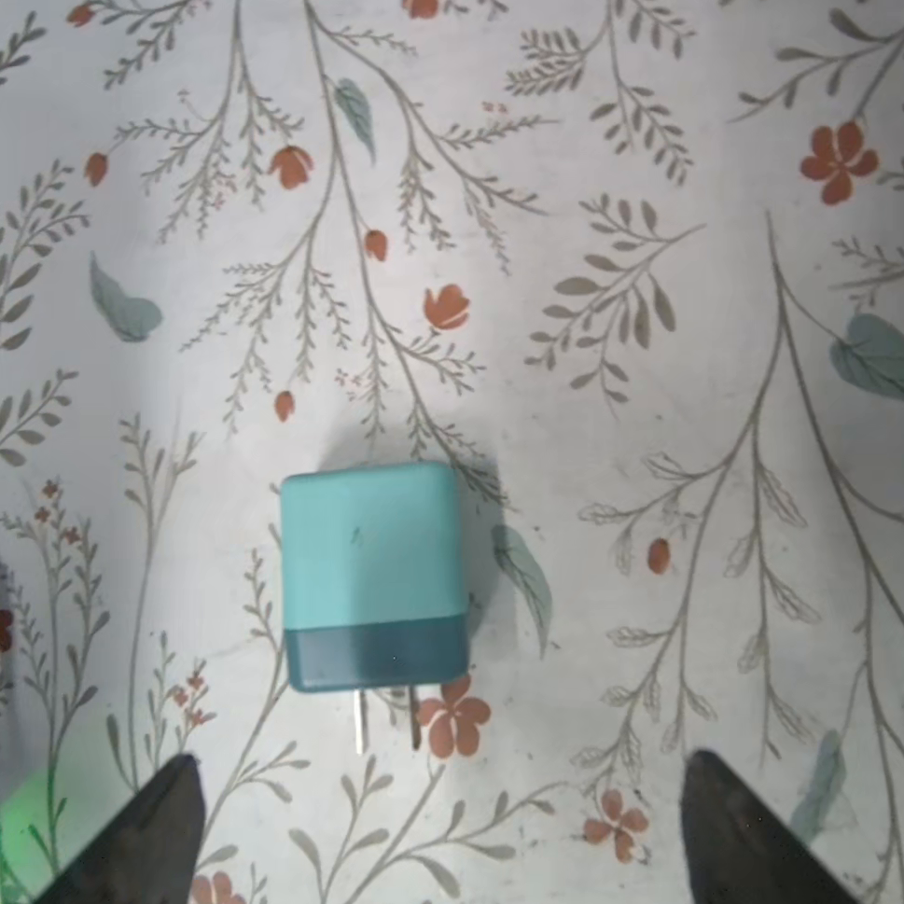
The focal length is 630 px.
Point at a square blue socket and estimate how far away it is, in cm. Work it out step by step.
Location: (373, 522)
Endpoints: (283, 584), (462, 569)
Span in pixels = √((462 - 283)² + (584 - 569)²) = 180 px
Physical span ≈ 4.0 cm
Depth = focal length · physical span / span in pixels = 630 · 4.0 / 180 = 14.0 cm
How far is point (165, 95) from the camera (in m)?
0.180
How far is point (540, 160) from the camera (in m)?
0.168
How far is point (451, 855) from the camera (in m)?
0.158
